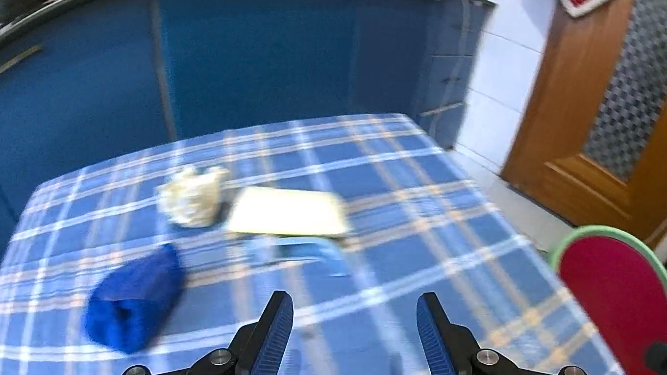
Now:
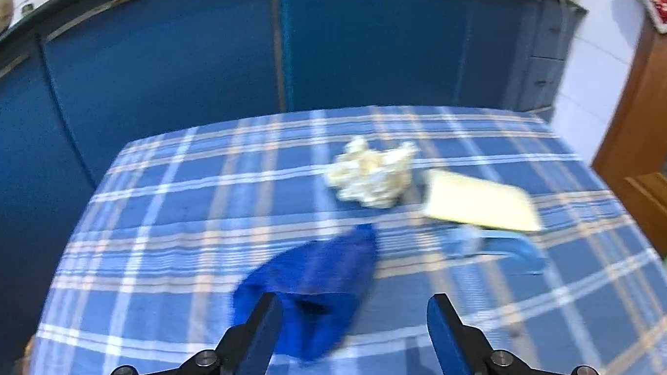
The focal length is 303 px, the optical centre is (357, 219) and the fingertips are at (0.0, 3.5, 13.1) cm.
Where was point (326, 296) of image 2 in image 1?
[127, 302]
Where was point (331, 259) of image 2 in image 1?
[139, 273]
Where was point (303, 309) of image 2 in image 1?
[121, 313]
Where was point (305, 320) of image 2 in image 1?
[122, 322]
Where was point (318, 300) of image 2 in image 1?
[124, 305]
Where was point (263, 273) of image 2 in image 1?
[100, 287]
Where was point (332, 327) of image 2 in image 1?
[138, 327]
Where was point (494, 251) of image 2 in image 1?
[297, 257]
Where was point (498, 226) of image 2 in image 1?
[296, 233]
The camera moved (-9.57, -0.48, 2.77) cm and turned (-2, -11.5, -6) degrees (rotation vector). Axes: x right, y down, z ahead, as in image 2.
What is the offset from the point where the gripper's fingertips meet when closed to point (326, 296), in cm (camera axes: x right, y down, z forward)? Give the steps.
Same point in image 1: (127, 302)
Lens distortion: too large to triangulate
Depth ≈ 13.6 cm
Right of the camera = (x - centre x) * depth / focal length = (326 - 357) * 13.6 / 303 = -1.4 cm
Down from the camera = (y - centre y) * depth / focal length = (296 - 219) * 13.6 / 303 = 3.5 cm
From the fingertips = (right, down, depth) - fingertips = (-1.4, 3.5, 13.6) - (0.0, 3.5, 13.1) = (-1.4, 0.0, 0.5) cm
Between the fingers? maybe
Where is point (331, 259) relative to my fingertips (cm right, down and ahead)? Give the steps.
Same point in image 1: (139, 273)
Lens distortion: too large to triangulate
Depth ≈ 15.3 cm
Right of the camera = (x - centre x) * depth / focal length = (331 - 357) * 15.3 / 303 = -1.3 cm
Down from the camera = (y - centre y) * depth / focal length = (259 - 219) * 15.3 / 303 = 2.0 cm
From the fingertips = (right, down, depth) - fingertips = (-1.3, 2.0, 15.3) - (0.0, 3.5, 13.1) = (-1.3, -1.5, 2.2) cm
Between the fingers? no
